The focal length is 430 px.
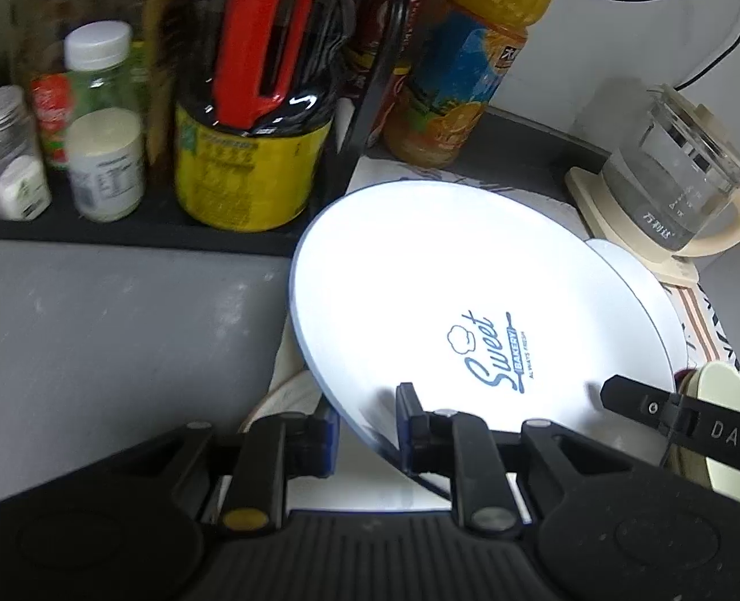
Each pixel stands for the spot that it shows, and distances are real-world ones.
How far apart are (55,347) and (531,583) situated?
0.879ft

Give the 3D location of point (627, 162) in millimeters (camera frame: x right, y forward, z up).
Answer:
(293, 402, 156)

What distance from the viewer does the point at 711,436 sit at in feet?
0.363

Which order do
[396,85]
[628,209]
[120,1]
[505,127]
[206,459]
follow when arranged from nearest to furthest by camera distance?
[206,459], [120,1], [396,85], [628,209], [505,127]

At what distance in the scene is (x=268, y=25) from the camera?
16.0cm

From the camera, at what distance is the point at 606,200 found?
0.433 meters

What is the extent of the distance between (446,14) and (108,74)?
0.261 m

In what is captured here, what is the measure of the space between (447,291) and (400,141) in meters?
0.225

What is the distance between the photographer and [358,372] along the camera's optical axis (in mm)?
167

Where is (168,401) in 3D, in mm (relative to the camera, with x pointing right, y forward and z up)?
(-115, 218, -58)

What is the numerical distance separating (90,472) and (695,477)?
281 millimetres

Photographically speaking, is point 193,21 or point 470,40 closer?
point 193,21

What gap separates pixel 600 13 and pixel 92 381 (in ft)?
1.868

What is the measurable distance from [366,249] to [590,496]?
15.7cm

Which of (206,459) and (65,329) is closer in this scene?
(206,459)

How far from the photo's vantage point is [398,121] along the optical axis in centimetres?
37.7

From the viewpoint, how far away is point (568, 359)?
0.210 meters

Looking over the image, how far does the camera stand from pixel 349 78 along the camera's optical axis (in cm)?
33.1

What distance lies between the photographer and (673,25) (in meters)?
0.339

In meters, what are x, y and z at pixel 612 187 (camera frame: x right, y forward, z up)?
(0.282, 0.424, 0.131)

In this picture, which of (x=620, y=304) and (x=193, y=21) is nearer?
(x=193, y=21)

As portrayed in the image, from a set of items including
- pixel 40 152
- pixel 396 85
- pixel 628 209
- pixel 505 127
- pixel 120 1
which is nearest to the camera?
pixel 120 1

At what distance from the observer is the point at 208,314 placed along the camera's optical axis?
255mm
